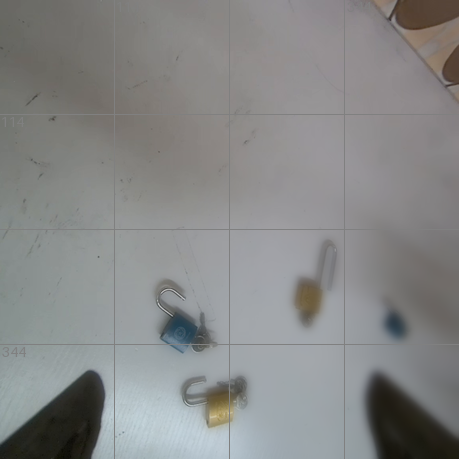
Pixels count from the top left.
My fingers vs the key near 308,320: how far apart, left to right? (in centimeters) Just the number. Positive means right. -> 8.5
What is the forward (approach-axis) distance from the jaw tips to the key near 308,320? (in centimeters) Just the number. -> 16.5
